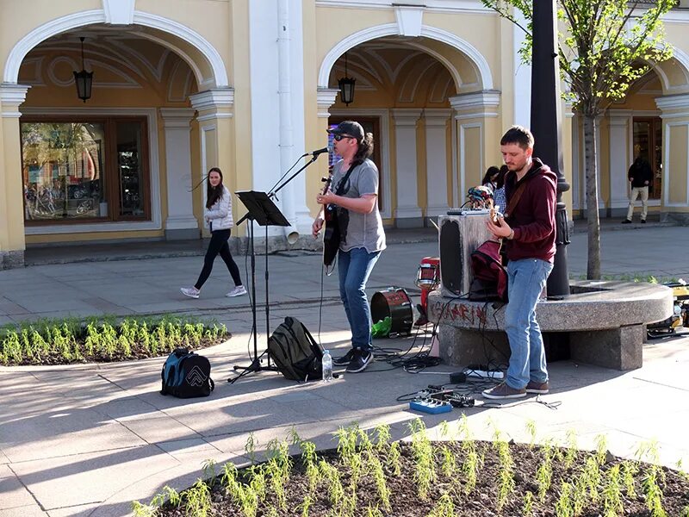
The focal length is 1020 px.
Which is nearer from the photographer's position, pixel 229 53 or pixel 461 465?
pixel 461 465

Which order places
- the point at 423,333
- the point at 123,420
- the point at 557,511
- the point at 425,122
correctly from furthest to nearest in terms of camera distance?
the point at 425,122, the point at 423,333, the point at 123,420, the point at 557,511

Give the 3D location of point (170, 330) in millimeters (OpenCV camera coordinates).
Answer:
(-1573, 649, 9156)

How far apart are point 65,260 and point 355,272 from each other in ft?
35.5

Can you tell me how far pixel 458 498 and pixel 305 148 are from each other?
14036 millimetres

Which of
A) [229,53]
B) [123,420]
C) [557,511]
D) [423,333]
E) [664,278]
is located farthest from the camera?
[229,53]

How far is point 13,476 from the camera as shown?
16.7 ft

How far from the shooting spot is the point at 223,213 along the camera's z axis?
12.1 metres

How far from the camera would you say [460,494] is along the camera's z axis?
4656 millimetres

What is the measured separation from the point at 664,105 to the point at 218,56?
35.6ft

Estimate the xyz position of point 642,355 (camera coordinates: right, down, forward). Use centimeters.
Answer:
(233, 76, 792)

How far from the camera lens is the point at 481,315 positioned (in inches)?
285

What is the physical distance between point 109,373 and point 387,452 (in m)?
3.29

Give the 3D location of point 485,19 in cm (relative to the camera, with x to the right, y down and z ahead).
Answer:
(277, -469, 1994)

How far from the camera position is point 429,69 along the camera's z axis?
23.1 m

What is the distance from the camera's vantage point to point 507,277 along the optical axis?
714 centimetres

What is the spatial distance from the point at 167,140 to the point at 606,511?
58.7 feet

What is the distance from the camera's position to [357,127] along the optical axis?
24.7ft

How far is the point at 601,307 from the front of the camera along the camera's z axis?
7.23m

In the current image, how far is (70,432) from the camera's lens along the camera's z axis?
6004 millimetres

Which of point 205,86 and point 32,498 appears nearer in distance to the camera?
point 32,498

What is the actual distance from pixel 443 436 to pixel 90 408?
243cm

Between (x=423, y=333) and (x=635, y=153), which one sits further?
(x=635, y=153)
